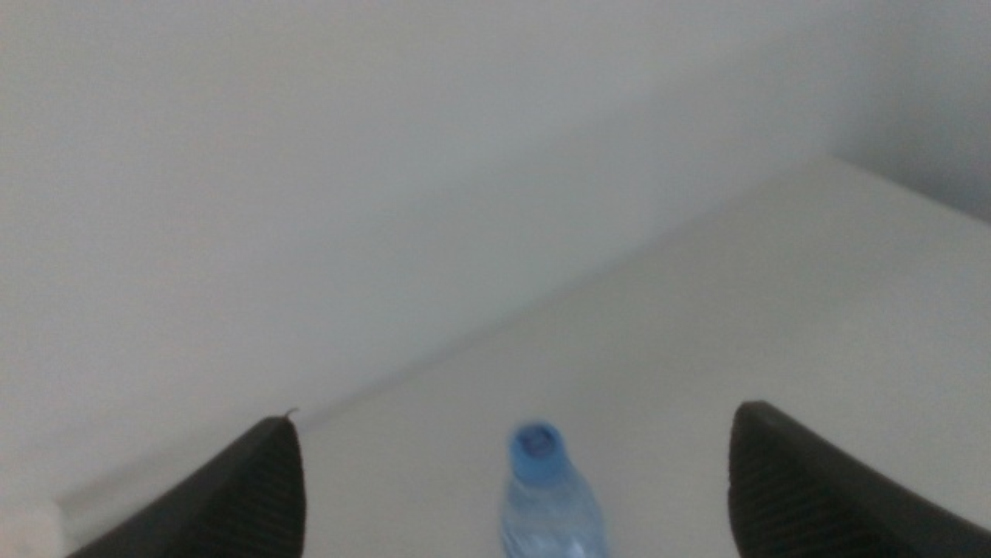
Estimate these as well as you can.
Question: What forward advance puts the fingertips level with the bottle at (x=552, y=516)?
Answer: 8.5 in

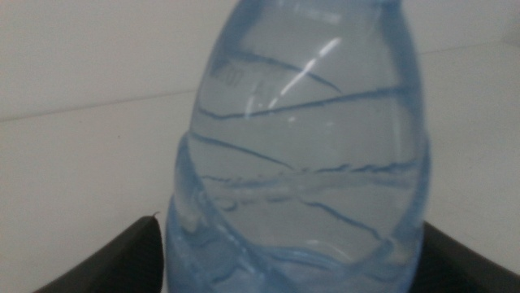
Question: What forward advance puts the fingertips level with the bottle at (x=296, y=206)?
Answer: 3.7 in

